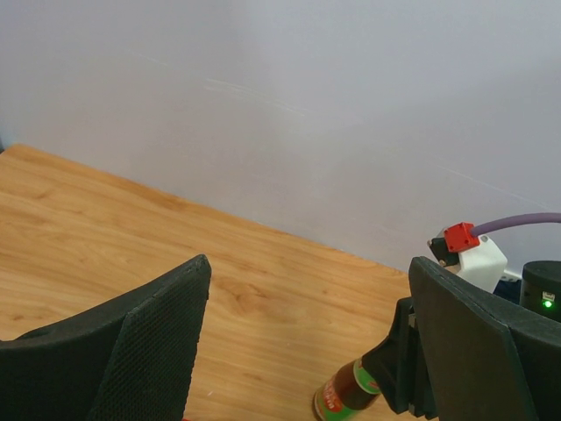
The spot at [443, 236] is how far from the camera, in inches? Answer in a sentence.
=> The z-distance from the camera to the spot at [443, 236] is 11.5in.
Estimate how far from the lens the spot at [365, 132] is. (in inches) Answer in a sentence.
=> From where the picture was taken, the spot at [365, 132] is about 20.5in away.
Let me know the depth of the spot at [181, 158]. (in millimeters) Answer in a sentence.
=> The camera is separated from the spot at [181, 158] by 614mm.
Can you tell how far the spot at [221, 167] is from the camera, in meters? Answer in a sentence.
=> The range from the camera to the spot at [221, 167] is 0.612m.
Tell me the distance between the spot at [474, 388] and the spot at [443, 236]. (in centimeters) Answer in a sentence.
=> The spot at [474, 388] and the spot at [443, 236] sit about 22.1cm from each other.
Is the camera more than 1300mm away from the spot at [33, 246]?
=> No.
